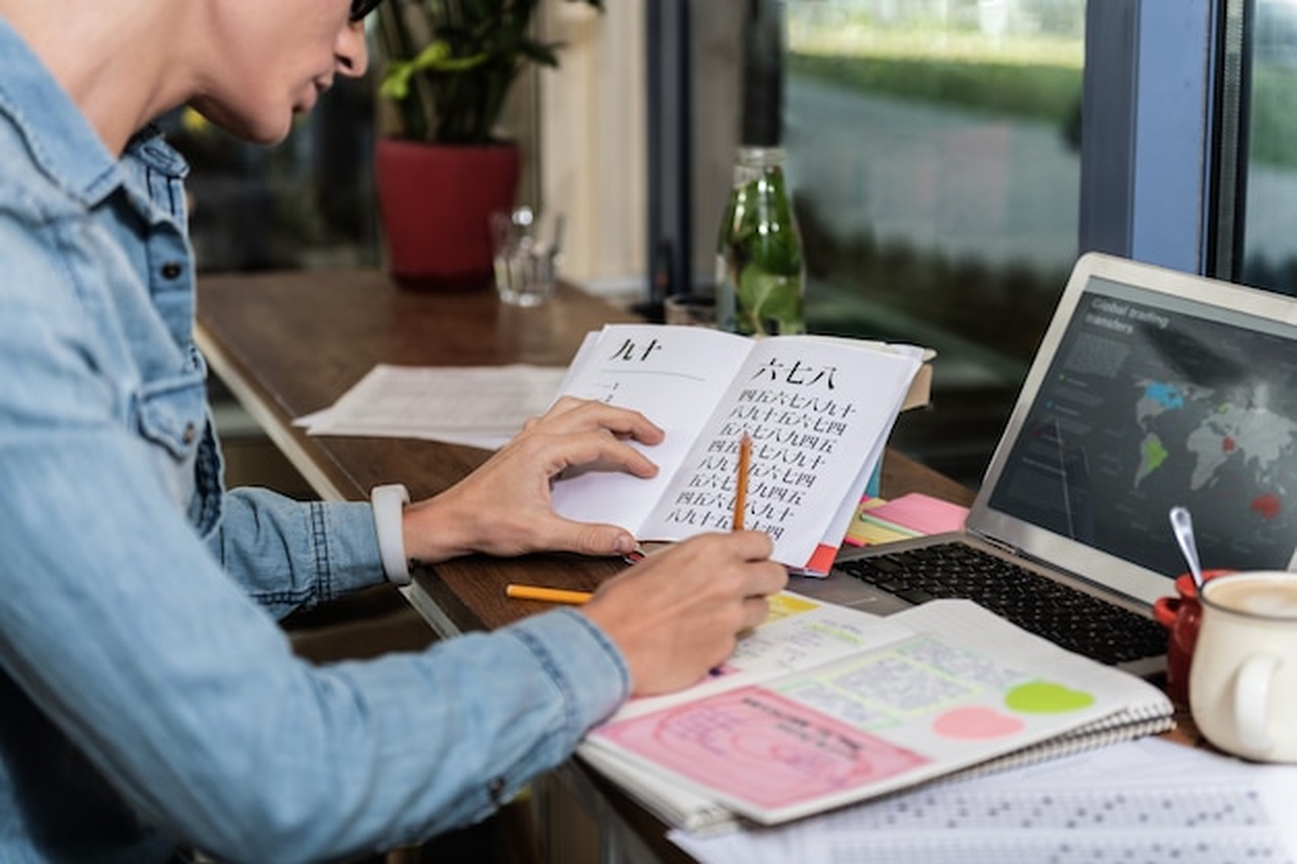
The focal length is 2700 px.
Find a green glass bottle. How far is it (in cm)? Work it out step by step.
Pixel: (761, 251)
Edges: (757, 148), (763, 334)
Size in pixels = √((763 - 757)² + (334 - 148)²) = 186 px
Physical size ≈ 15.3 cm
Distance from the camera = focal length · physical size / size in pixels = 2700 · 15.3 / 186 = 222.1 cm
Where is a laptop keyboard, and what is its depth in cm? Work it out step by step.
Pixel: (1016, 597)
Edges: (838, 564), (1165, 647)
Size in pixels = √((1165 - 838)² + (647 - 564)²) = 337 px
Physical size ≈ 21.1 cm
Distance from the camera = focal length · physical size / size in pixels = 2700 · 21.1 / 337 = 169.1 cm
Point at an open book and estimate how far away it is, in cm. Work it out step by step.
Pixel: (860, 713)
Edges: (579, 751), (1150, 684)
Size in pixels = √((1150 - 579)² + (751 - 684)²) = 575 px
Physical size ≈ 31.8 cm
Distance from the camera = focal length · physical size / size in pixels = 2700 · 31.8 / 575 = 149.3 cm
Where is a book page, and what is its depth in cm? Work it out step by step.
Pixel: (790, 444)
Edges: (647, 539), (916, 353)
Size in pixels = √((916 - 647)² + (539 - 353)²) = 327 px
Physical size ≈ 21.3 cm
Distance from the camera = focal length · physical size / size in pixels = 2700 · 21.3 / 327 = 175.9 cm
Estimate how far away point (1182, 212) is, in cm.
194.3
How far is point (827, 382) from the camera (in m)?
1.777
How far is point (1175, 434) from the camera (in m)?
1.690
